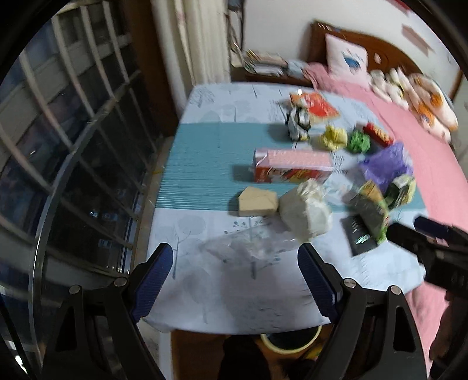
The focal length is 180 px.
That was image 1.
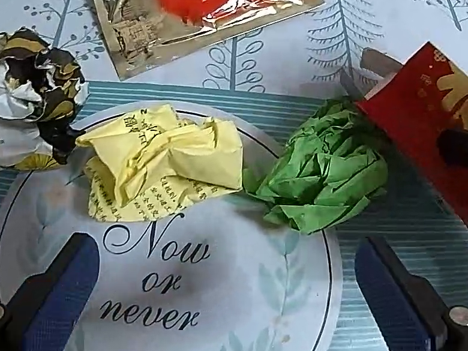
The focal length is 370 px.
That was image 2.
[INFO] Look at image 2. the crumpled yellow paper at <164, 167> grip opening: 7.9 cm
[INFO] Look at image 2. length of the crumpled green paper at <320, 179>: 7.2 cm
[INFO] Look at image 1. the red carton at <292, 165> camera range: 26.8 cm
